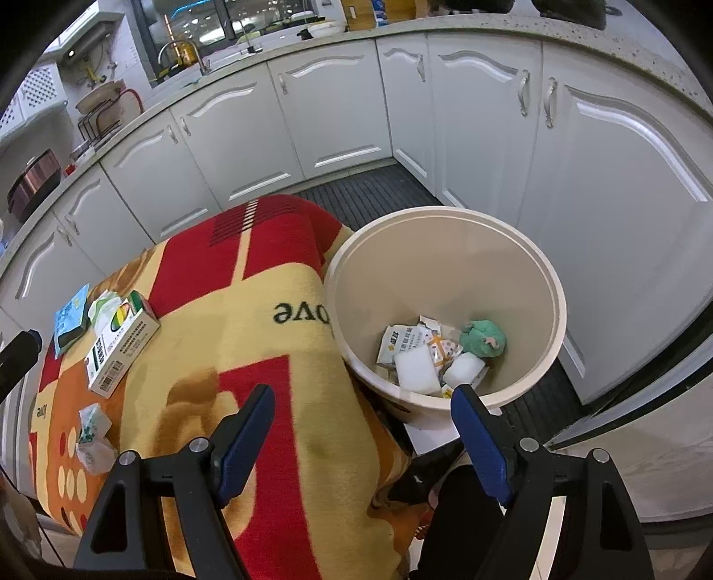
distance camera the blanket-covered table at x=268, y=357
=> The blanket-covered table at x=268, y=357 sits about 17.5 centimetres away.
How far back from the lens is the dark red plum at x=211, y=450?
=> I don't see a dark red plum.
Where in the image do you see the cream trash bin, and how far from the camera (in cm)?
=> x=526, y=250, 28.5 centimetres
